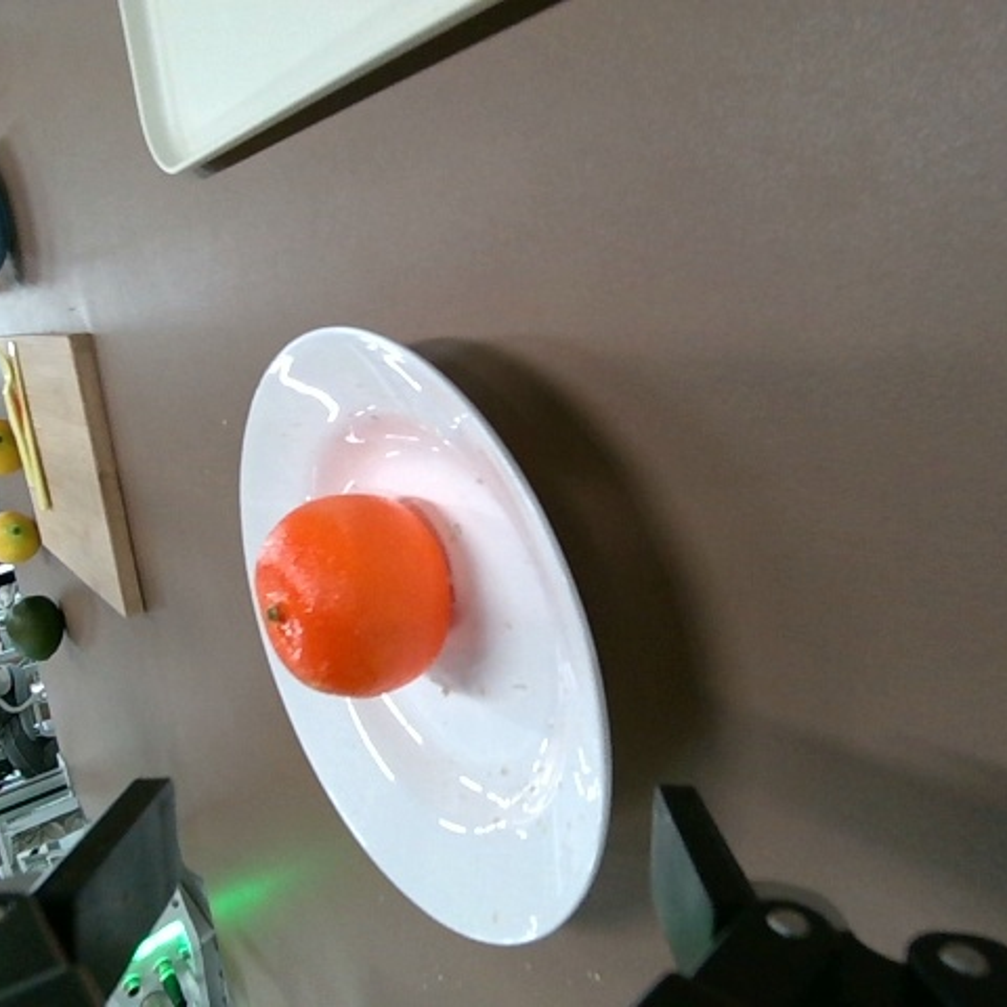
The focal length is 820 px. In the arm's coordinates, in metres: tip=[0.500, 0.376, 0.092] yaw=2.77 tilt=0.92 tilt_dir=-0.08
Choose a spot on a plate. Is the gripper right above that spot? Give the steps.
Plate: pixel (466, 777)
Spot straight below the gripper: (711, 647)
Error right in the image ≈ -0.097 m
Error up in the image ≈ -0.097 m
Image right, in the arm's axes = (cos(yaw), sin(yaw)) = (cos(2.77), sin(2.77)) = (-0.932, 0.363)
Image up, in the arm's axes = (-sin(yaw), cos(yaw)) = (-0.363, -0.932)
Move = error right × image right + error up × image up = -0.097 × (-0.932, 0.363) + (-0.097) × (-0.363, -0.932) = (0.126, 0.055) m
Target = tip + move = (0.500, 0.376) + (0.126, 0.055) = (0.626, 0.431) m
Length of the move = √(0.126² + 0.055²) = 0.137 m
Lined up (within 0.02 m)? 0.137 ≥ 0.02, so no
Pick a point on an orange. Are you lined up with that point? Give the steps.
Orange: pixel (351, 567)
Spot straight below the gripper: (711, 647)
Error right in the image ≈ -0.105 m
Error up in the image ≈ 0.003 m
Image right, in the arm's axes = (cos(yaw), sin(yaw)) = (cos(2.77), sin(2.77)) = (-0.932, 0.363)
Image up, in the arm's axes = (-sin(yaw), cos(yaw)) = (-0.363, -0.932)
Move = error right × image right + error up × image up = -0.105 × (-0.932, 0.363) + 0.003 × (-0.363, -0.932) = (0.097, -0.041) m
Target = tip + move = (0.500, 0.376) + (0.097, -0.041) = (0.597, 0.335) m
Length of the move = √(0.097² + (-0.041)²) = 0.105 m
Lined up (within 0.02 m)? 0.105 ≥ 0.02, so no
